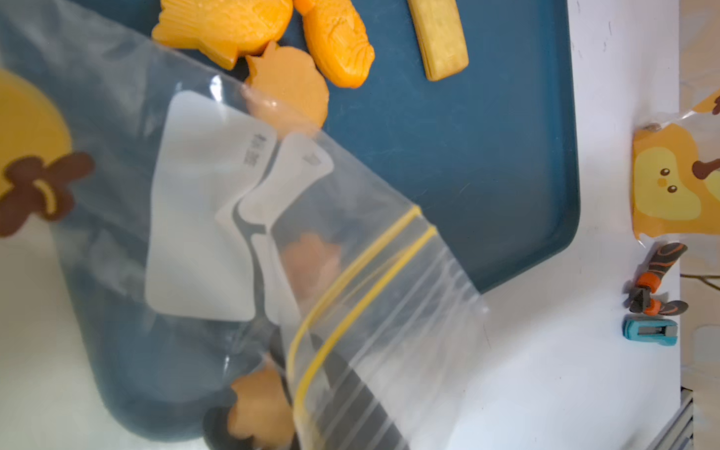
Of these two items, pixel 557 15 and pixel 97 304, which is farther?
pixel 557 15

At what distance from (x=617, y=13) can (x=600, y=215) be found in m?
0.207

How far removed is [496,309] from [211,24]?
0.859 feet

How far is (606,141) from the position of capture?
39.1cm

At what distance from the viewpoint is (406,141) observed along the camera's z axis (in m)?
0.209

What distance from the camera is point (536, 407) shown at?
31.6 centimetres

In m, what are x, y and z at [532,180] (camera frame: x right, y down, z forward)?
(0.141, -0.034, 0.295)

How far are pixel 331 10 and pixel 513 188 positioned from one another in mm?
191

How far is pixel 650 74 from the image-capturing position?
46.1 cm

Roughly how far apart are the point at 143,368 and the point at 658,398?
2.140 ft

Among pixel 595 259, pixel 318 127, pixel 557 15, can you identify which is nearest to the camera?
pixel 318 127

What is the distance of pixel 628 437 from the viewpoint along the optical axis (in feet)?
1.467

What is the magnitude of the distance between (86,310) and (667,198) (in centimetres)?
53.0

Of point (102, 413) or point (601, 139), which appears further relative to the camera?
point (601, 139)

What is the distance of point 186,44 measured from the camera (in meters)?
0.128

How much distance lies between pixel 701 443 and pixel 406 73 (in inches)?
30.66

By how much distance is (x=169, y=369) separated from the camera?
12.9 centimetres

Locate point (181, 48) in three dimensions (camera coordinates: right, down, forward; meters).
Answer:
(-0.075, -0.070, 0.134)

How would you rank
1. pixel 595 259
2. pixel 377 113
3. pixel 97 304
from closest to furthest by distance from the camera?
pixel 97 304, pixel 377 113, pixel 595 259

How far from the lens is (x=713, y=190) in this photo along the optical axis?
377 mm

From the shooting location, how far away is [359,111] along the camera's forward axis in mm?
188

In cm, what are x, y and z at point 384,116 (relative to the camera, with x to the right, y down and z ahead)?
(1.3, -5.9, 19.9)
